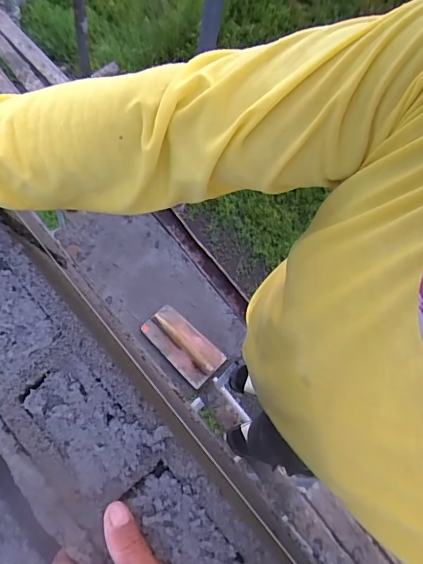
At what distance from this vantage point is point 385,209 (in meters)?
0.24

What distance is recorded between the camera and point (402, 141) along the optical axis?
230 millimetres

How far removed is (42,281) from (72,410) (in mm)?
114

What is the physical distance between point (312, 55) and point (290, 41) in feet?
0.08

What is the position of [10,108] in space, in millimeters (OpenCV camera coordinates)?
(-161, -139, 321)

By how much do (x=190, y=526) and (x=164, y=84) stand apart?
329mm

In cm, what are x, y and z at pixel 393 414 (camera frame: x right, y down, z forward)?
(10.9, 7.9, 24.0)

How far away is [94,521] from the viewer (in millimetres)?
306

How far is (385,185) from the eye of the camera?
244mm

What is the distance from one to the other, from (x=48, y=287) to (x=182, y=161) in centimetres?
16.0

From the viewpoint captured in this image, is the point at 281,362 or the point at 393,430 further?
the point at 281,362

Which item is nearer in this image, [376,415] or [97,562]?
[376,415]

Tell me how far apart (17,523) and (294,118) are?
28.96 inches

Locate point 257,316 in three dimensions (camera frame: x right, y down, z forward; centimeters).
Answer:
(5.6, 4.3, 49.5)

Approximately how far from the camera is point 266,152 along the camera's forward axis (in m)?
0.28

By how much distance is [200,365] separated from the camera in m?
1.38

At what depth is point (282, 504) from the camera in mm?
1297

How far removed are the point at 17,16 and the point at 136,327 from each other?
5.647 feet

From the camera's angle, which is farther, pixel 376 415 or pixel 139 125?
pixel 139 125

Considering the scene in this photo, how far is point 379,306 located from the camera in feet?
0.82

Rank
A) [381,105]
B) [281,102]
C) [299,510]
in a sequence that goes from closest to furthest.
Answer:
[381,105] < [281,102] < [299,510]

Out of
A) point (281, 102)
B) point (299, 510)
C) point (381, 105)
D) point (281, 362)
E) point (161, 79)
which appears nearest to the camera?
point (381, 105)

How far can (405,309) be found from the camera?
0.23 meters
